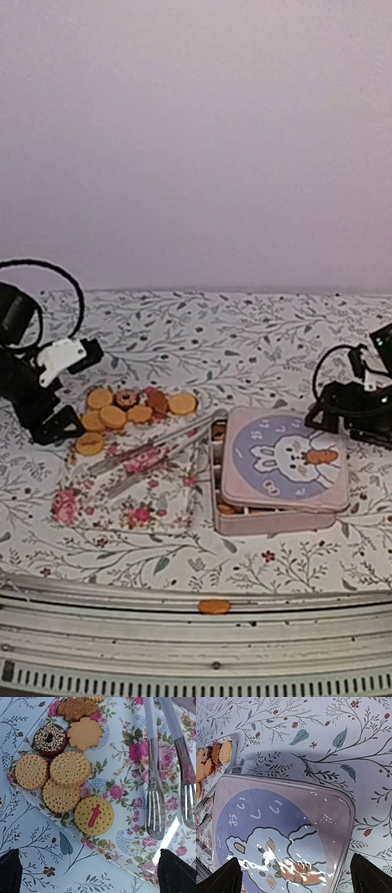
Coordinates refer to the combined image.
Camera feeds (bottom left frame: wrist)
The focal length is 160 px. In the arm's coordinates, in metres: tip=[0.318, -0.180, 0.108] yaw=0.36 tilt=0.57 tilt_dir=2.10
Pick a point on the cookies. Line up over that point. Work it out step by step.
Cookies: at (67, 773)
Spot straight below the gripper: (98, 830)
Error right in the picture ≈ -0.034 m
Error up in the picture ≈ 0.066 m
Picture right, in the arm's axes = (cos(yaw), sin(yaw)) = (cos(0.36), sin(0.36)) = (0.936, 0.352)
Picture up, in the arm's axes = (-sin(yaw), cos(yaw)) = (-0.352, 0.936)
Move = error right · picture right + error up · picture up = -0.034 · (0.936, 0.352) + 0.066 · (-0.352, 0.936) = (-0.055, 0.050) m
New position = tip + move = (0.318, -0.180) + (-0.055, 0.050) = (0.263, -0.130) m
Length of the move = √((-0.055)² + 0.050²) = 0.074 m
Lined up to begin with (within 0.02 m)? 0.074 ≥ 0.02, so no
